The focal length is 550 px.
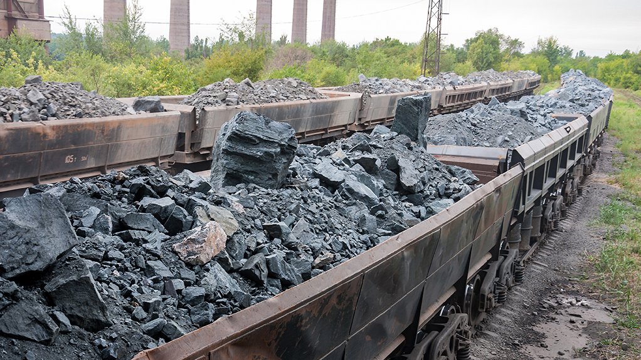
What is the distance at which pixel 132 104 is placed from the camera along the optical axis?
9961mm

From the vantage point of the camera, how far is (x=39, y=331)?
2121mm

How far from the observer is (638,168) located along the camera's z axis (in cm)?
1709

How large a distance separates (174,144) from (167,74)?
941cm

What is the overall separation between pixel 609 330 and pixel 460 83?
79.5ft

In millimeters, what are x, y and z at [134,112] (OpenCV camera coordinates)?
(-3092, -1126, 9227)

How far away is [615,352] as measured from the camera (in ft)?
19.1

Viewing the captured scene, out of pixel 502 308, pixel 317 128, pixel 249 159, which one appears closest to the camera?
pixel 249 159

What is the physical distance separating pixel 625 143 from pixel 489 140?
15.4 m

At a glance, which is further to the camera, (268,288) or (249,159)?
(249,159)

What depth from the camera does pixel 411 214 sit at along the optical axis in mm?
5129

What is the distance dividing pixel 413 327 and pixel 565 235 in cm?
762

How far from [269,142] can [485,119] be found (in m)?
7.34

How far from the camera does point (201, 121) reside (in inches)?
397

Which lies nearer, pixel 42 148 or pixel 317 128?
pixel 42 148

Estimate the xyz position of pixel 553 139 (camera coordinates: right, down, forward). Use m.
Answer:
(3.69, -0.64, 8.78)

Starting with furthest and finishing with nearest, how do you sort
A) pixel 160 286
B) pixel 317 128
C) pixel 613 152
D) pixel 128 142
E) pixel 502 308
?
1. pixel 613 152
2. pixel 317 128
3. pixel 128 142
4. pixel 502 308
5. pixel 160 286

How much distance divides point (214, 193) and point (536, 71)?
64955 millimetres

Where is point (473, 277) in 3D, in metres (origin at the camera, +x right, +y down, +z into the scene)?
(1.66, 1.06, 6.00)

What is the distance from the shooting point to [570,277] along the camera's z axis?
8352 mm

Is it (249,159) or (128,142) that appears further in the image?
(128,142)

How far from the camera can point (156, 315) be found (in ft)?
8.33

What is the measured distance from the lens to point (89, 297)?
2330mm
